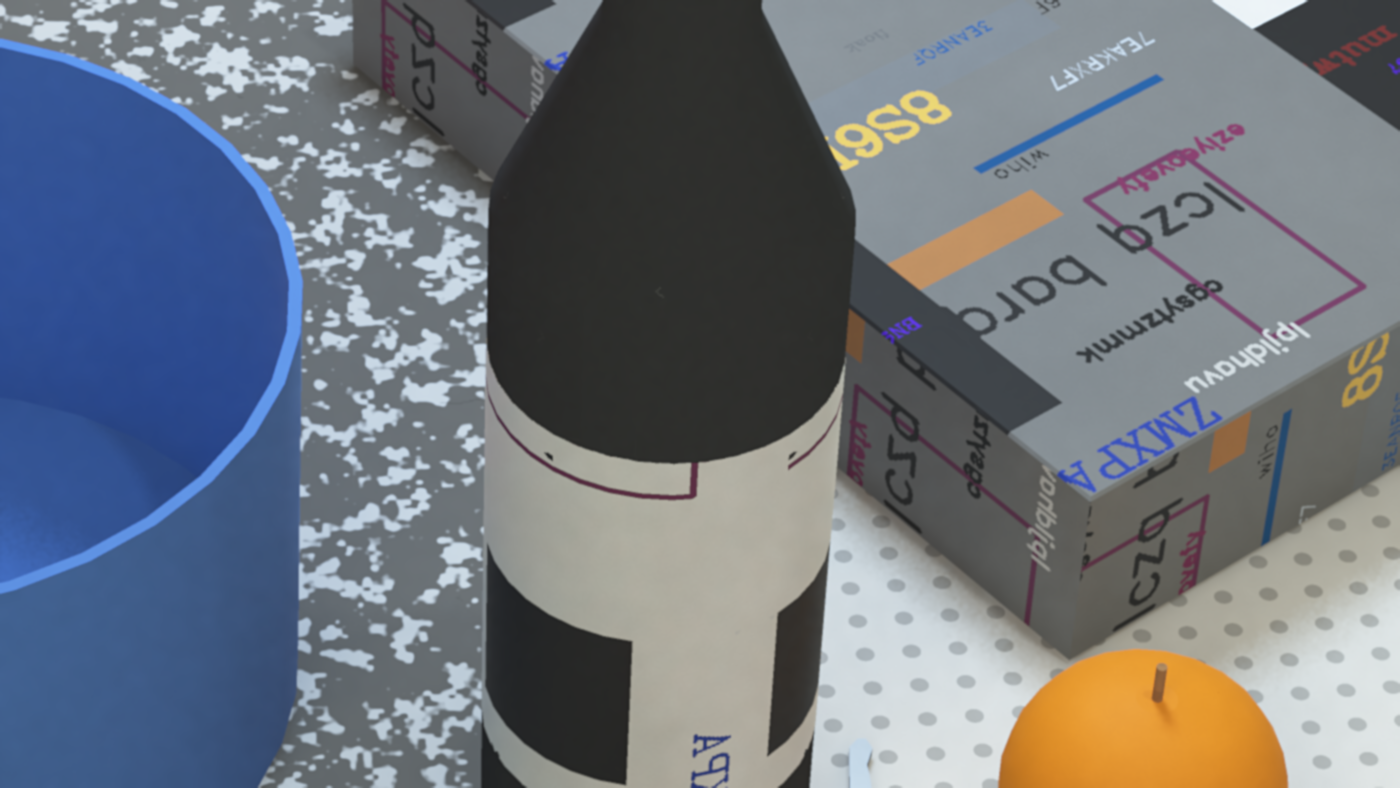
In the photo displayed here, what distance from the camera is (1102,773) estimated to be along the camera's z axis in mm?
1017

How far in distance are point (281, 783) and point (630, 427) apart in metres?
0.18

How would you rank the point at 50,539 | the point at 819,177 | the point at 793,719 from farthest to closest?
the point at 50,539
the point at 793,719
the point at 819,177

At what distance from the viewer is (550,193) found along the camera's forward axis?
92.3 cm

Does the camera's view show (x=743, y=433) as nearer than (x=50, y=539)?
Yes

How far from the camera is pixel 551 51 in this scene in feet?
3.94

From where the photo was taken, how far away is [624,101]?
2.978 ft

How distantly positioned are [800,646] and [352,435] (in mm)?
202

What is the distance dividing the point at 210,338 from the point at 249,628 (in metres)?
0.10

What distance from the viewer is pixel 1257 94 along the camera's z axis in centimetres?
119.9

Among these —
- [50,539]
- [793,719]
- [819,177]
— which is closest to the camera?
[819,177]

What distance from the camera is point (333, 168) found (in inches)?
49.08

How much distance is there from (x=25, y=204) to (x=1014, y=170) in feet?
0.82

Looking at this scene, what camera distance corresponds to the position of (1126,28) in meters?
1.22

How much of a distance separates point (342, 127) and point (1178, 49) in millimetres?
230

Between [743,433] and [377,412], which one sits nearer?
[743,433]

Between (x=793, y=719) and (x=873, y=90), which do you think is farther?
(x=873, y=90)

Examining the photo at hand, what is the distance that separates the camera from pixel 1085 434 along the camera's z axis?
3.603 ft

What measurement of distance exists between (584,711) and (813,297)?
120mm

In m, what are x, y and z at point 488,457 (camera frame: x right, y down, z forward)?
(-0.045, 0.014, 0.983)

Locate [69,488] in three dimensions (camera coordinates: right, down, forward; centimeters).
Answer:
(-15.7, 2.3, 114.3)

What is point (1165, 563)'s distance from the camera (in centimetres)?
112.2

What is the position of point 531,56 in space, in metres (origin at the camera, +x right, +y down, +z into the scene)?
(-0.044, -0.088, 1.201)
